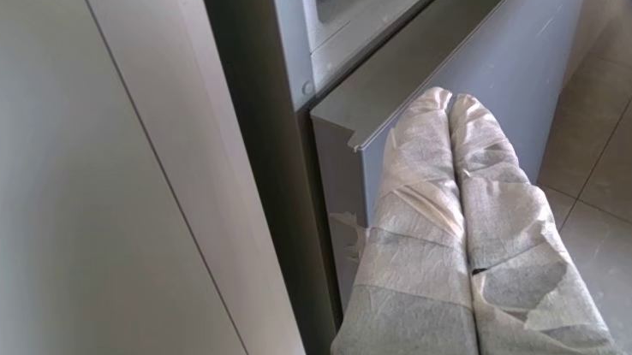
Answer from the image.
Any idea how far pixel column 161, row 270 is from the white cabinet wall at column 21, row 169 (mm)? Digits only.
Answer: 143
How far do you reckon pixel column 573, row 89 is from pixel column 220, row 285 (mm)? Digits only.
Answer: 1340
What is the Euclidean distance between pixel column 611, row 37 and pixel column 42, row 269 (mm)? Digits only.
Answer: 1752
